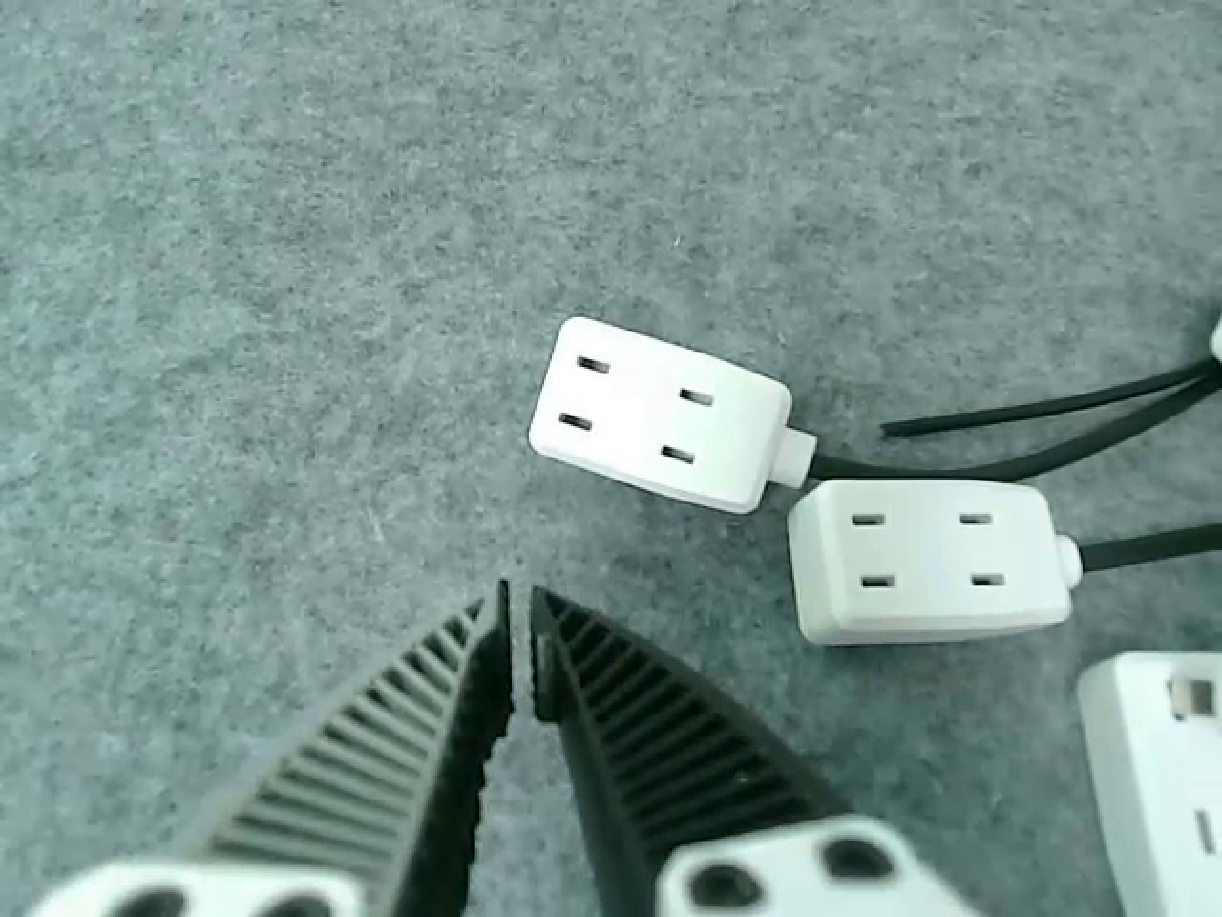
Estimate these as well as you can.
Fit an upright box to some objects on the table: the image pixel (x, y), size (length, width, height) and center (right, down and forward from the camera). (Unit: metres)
1. white power strip: [873, 560]; [0.056, 0.030, 0.024]; [0.064, 0.022, 0.172] m
2. white power strip: [642, 411]; [0.056, 0.027, 0.028]; [0.013, -0.004, 0.181] m

